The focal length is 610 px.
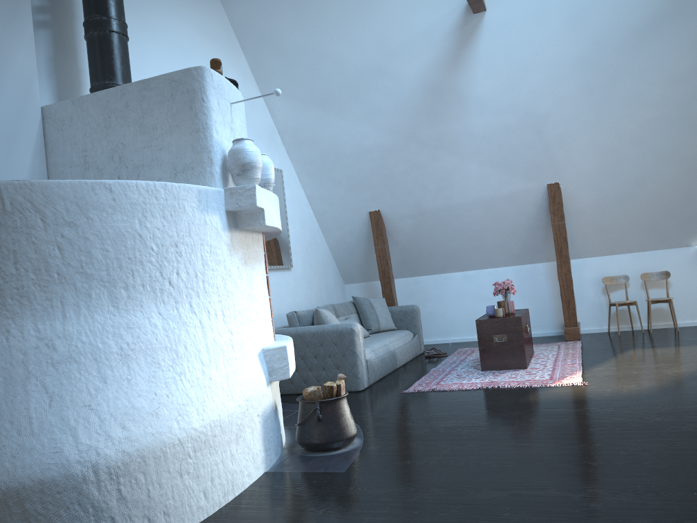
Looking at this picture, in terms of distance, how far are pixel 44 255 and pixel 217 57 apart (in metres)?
4.16

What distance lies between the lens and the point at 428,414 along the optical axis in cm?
427

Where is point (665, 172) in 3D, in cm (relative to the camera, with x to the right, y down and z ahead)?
(351, -99, 676)

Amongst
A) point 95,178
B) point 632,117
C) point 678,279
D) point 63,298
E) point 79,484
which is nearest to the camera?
point 79,484

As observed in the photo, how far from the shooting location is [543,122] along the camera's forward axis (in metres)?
6.65

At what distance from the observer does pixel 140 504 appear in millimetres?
2451

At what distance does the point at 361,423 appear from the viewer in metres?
4.22

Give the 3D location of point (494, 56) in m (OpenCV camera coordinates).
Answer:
(1.51, -2.11, 6.29)

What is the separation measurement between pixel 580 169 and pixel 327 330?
11.7 feet

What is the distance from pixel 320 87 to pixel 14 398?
5.25 metres

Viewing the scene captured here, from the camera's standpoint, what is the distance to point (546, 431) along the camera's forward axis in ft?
11.6

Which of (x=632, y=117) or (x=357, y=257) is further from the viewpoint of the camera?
(x=357, y=257)

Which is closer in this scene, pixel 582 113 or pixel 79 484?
pixel 79 484

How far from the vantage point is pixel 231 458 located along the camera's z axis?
118 inches

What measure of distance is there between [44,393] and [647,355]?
5.16 metres

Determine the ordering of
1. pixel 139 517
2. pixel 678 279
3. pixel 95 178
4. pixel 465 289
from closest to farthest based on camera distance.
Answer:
pixel 139 517
pixel 95 178
pixel 678 279
pixel 465 289

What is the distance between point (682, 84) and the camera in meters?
6.10

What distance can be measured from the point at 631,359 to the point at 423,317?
3.31 metres

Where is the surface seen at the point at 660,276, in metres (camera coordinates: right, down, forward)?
(3.75, 0.19, 7.33)

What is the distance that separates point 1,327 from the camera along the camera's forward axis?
2556 millimetres

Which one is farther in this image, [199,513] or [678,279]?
[678,279]

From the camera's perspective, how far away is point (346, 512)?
264 cm

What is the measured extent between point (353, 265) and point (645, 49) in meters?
4.43
